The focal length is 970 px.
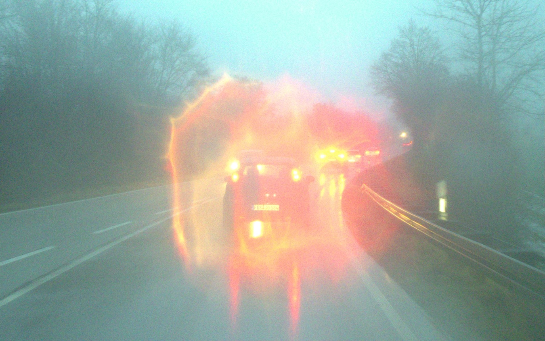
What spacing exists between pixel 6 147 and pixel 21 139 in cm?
489

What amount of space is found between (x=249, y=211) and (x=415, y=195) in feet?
15.5

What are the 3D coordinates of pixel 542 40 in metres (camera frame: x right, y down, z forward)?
(7.88, -3.63, 28.20)

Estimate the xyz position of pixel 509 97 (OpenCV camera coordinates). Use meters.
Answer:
(7.10, -2.05, 28.96)

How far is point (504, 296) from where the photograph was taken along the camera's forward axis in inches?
426

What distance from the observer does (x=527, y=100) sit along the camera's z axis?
28.7 m

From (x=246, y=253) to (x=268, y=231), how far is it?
1.82ft

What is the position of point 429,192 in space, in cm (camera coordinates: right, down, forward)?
(216, 34, 1324)

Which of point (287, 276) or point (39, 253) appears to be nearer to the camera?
point (39, 253)

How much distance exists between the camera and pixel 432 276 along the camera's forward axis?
12.3m

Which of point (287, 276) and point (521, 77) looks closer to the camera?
point (287, 276)

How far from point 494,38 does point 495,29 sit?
0.27 metres

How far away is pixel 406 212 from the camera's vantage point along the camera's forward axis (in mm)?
13276

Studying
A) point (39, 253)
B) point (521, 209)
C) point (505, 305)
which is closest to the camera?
point (505, 305)

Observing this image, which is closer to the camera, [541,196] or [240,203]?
[240,203]

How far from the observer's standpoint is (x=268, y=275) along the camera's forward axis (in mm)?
17301

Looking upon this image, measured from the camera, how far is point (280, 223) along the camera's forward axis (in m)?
17.3

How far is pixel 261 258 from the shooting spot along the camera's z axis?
17307mm

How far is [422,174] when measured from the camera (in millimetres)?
13227

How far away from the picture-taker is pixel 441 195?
1322 cm

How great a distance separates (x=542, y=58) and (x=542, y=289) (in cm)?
2179

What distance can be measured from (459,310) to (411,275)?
2.89 meters

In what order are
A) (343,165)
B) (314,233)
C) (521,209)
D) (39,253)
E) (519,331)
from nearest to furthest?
(519,331) < (39,253) < (314,233) < (521,209) < (343,165)
